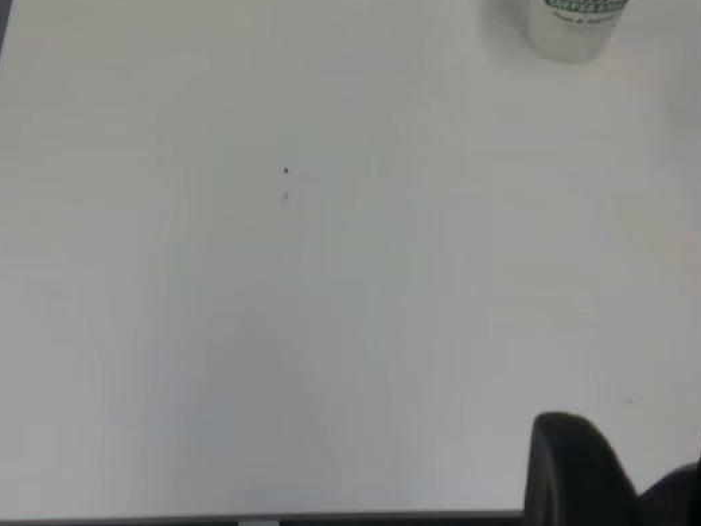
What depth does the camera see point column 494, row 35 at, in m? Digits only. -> 0.625
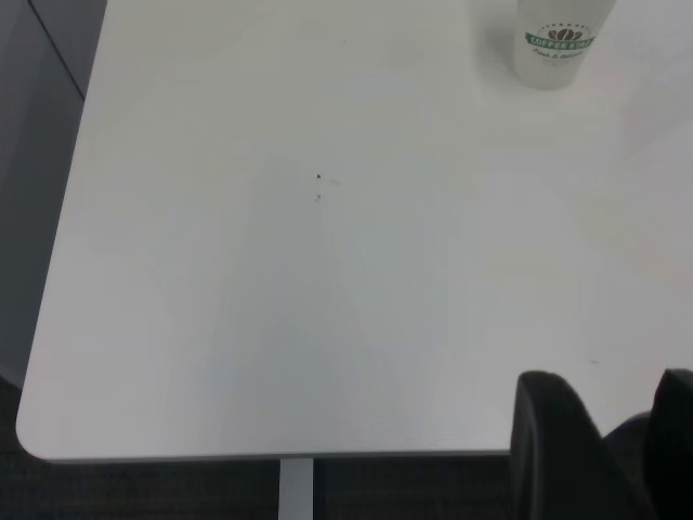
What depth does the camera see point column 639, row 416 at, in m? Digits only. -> 0.460
